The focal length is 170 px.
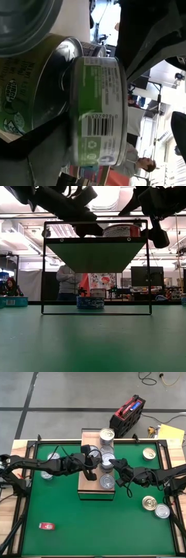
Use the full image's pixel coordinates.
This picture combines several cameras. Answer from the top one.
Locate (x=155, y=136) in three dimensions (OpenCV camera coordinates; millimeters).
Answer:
(1623, 1138, 4251)

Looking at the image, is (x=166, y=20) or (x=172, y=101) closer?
(x=166, y=20)

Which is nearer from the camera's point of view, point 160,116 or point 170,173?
point 170,173

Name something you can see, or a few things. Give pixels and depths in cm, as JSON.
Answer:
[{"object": "green-labelled tin", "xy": [97, 111], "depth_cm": 9.2}]

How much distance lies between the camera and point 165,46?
0.147 m

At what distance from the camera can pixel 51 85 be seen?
11.4cm

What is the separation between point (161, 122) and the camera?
4194mm

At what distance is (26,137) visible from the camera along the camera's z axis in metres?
0.073

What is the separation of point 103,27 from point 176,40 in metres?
3.863

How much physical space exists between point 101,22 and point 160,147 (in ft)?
11.043

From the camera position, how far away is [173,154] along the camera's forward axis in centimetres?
356.1

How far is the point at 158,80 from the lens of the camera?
4.346 m

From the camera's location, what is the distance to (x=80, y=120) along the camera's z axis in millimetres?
92

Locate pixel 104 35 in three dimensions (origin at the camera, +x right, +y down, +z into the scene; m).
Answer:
(0.268, -1.291, 3.792)

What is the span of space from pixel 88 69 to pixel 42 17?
0.118 ft

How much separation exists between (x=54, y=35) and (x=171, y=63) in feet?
0.563

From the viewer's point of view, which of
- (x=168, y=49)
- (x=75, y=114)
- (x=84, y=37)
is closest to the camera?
(x=75, y=114)

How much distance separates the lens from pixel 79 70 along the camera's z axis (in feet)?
0.333
